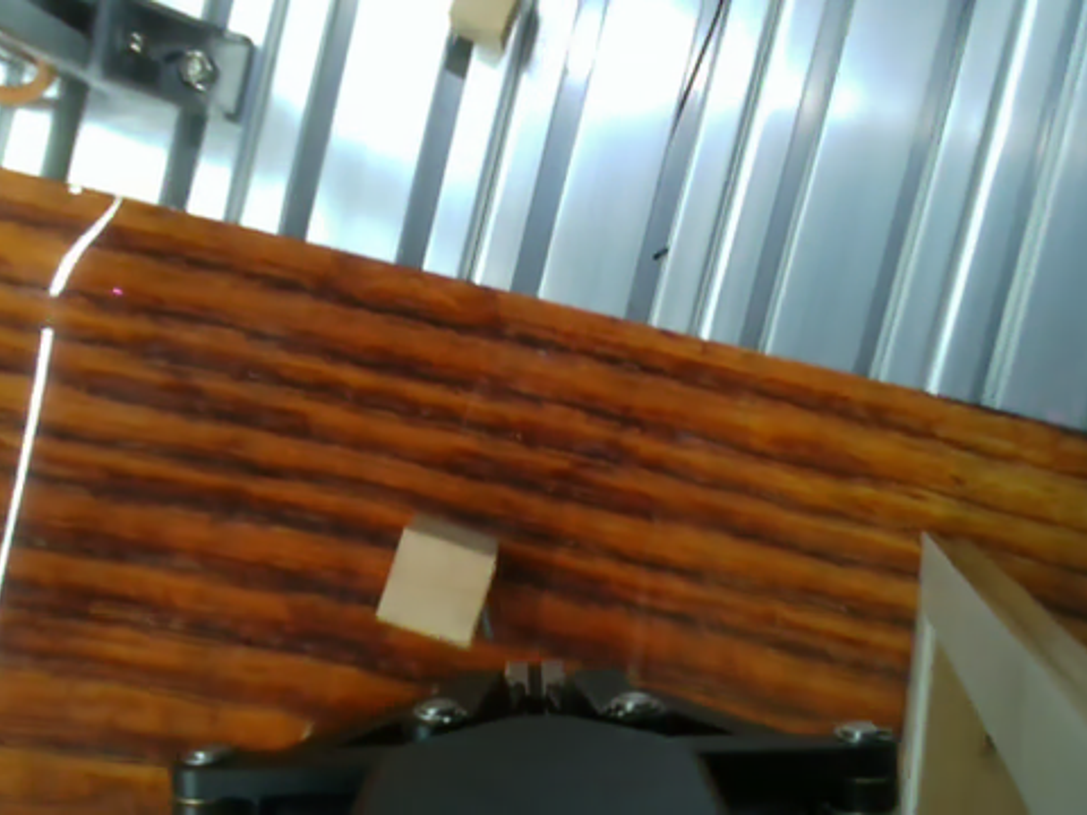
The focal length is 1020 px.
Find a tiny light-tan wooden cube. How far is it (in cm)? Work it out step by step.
Pixel: (444, 562)
Endpoints: (422, 632), (457, 527)
Span in the image = sqrt((457 - 422)^2 + (632 - 527)^2) = 111 px
Real span ≈ 3.4 cm
Depth = focal length * real span / span in the image = 1020 * 3.4 / 111 = 31.2 cm
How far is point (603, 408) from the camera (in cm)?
34.7
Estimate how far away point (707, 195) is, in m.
0.346
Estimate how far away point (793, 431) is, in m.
0.348
